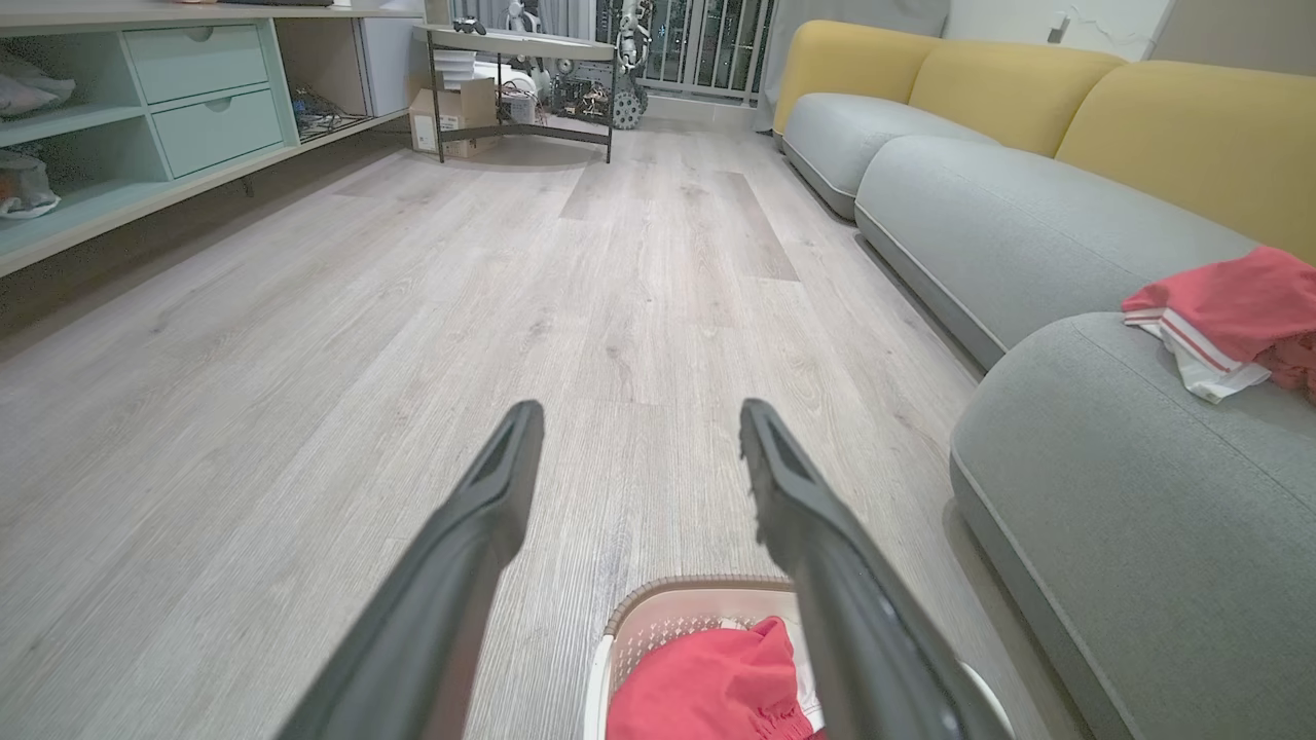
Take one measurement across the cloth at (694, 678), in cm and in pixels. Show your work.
Actual size ≈ 14.4 cm
Edge pixels: (627, 678), (796, 678)
Apparent size = 796 − 627 = 169 px
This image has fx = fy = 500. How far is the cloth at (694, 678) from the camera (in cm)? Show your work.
Depth = focal length × actual size / apparent size = 500 × 14.4 / 169 = 42.6 cm
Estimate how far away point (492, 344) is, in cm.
101.1
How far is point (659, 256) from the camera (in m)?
1.478
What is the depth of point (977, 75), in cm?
206.6
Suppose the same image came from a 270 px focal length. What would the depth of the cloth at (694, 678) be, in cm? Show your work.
Depth = focal length × actual size / apparent size = 270 × 14.4 / 169 = 23.0 cm
